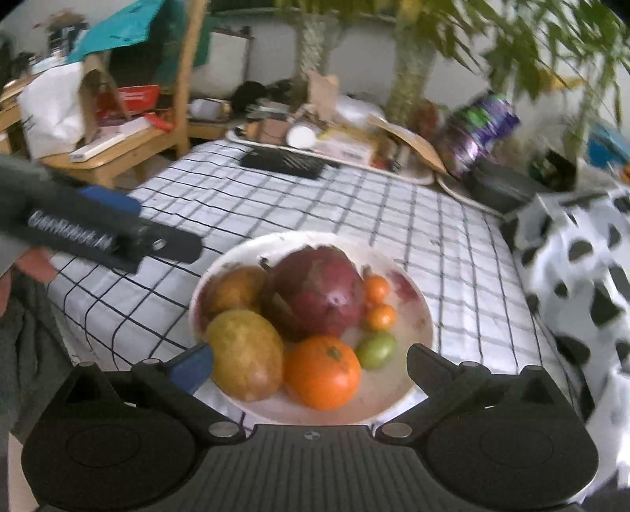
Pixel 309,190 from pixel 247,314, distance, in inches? Around 11.8 inches
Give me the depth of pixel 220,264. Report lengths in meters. Around 0.260 meters
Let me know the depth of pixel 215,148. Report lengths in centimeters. Around 52.3 centimeters
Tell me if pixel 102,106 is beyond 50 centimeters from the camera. Yep
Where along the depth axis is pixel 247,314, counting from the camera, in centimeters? Around 18.4 centimeters
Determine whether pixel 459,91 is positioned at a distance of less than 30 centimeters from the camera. Nope
